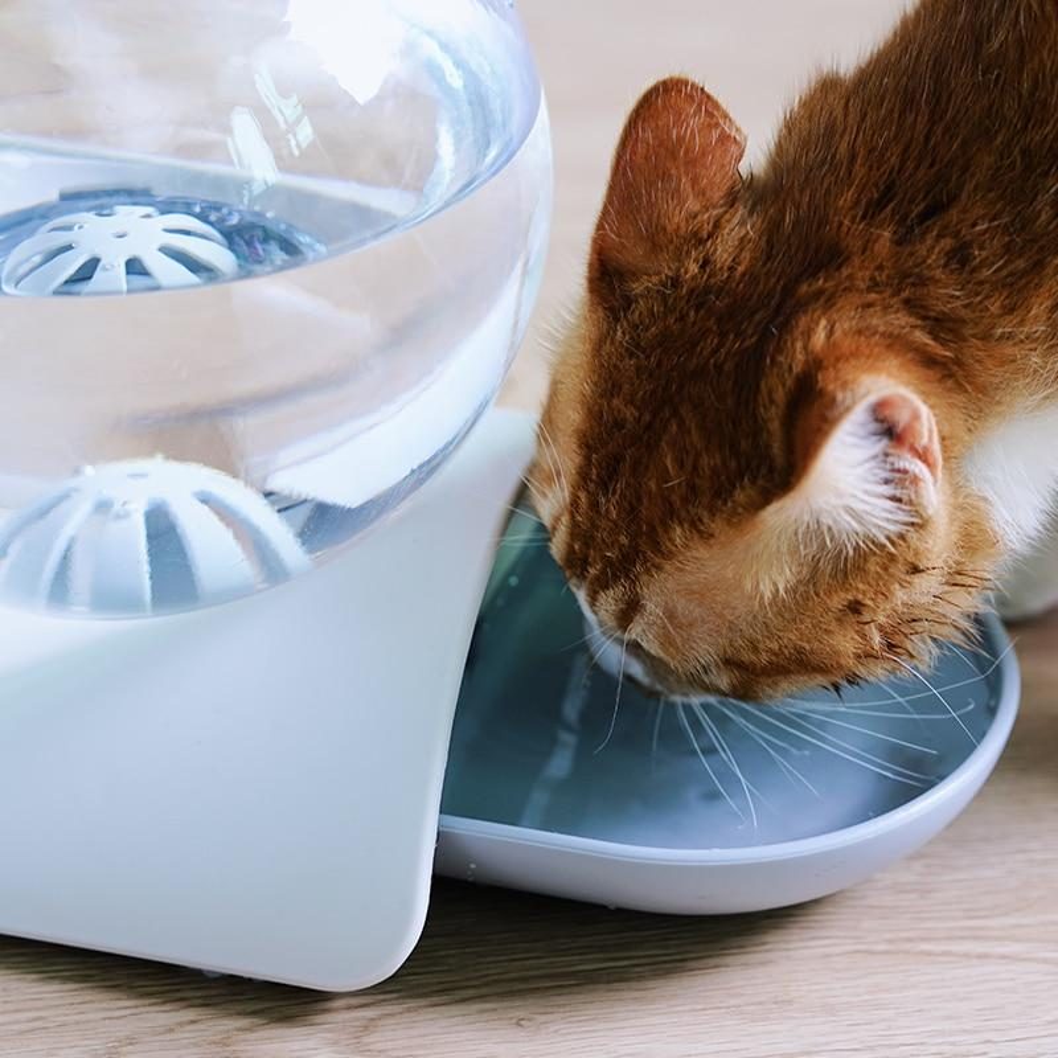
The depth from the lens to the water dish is 50.6 centimeters.
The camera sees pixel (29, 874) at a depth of 46.7 centimeters.
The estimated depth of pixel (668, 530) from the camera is 45.5 centimeters.
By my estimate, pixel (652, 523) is 45.8 centimeters from the camera.
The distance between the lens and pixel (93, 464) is 50.8 centimeters.
